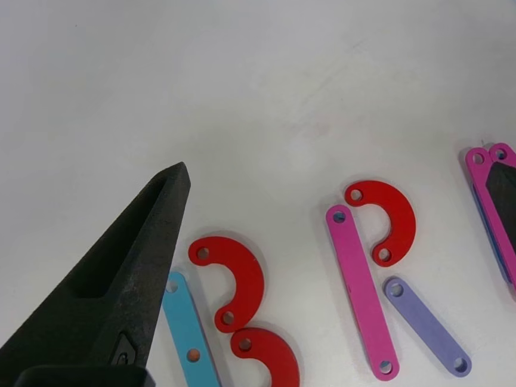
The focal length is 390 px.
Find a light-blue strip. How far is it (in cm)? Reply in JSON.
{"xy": [186, 330], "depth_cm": 26.8}
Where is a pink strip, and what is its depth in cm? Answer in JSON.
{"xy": [345, 237], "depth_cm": 29.0}
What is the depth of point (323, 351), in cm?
28.3
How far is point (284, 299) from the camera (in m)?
0.288
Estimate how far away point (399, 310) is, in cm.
28.8
